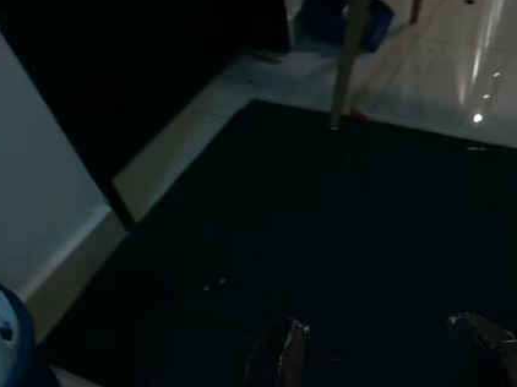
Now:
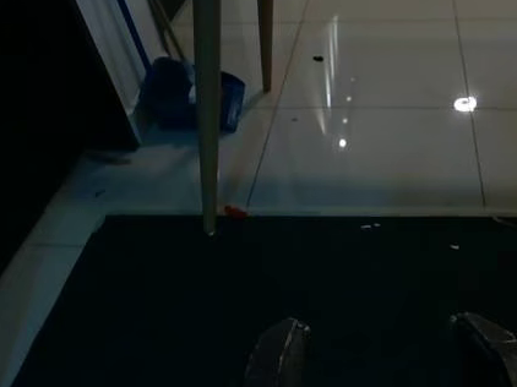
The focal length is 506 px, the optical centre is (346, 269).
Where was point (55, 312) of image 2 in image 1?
[197, 161]
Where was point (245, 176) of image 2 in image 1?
[374, 88]
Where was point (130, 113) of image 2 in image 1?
[290, 18]
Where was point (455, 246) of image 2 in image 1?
out of view
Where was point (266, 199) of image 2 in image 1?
[388, 110]
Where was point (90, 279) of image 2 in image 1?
[228, 143]
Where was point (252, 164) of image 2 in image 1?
[384, 81]
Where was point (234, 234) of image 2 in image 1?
[353, 132]
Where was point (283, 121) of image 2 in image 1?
[421, 50]
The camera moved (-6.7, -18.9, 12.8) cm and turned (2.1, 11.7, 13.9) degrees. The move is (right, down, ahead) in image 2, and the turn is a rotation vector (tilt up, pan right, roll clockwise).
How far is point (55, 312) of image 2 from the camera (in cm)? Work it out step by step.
In image 1: (197, 161)
Lens distortion: small
With the camera's turn undone = (197, 161) rotated by (-2.1, -11.7, -13.9) degrees = (56, 226)
Shift in y = 226 - 312 = -86 px
Pixels from centre = 226 - 269 = -43 px
Depth = (focal length × move down - pixels from centre × move ahead) / shift = (506 × (-18.9) - (-43) × 12.8) / (-86) = (-9563.4 - (-550.4)) / (-86) = -9013 / (-86) = 104.8 cm
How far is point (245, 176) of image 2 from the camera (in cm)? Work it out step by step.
In image 1: (374, 88)
Lens distortion: small
With the camera's turn undone = (374, 88) rotated by (-2.1, -11.7, -13.9) degrees = (229, 117)
Shift in y = 117 - 176 = -59 px
Pixels from centre = 117 - 269 = -152 px
Depth = (focal length × move down - pixels from centre × move ahead) / shift = (506 × (-18.9) - (-152) × 12.8) / (-59) = (-9563.4 - (-1945.6)) / (-59) = -7617.8 / (-59) = 129.1 cm
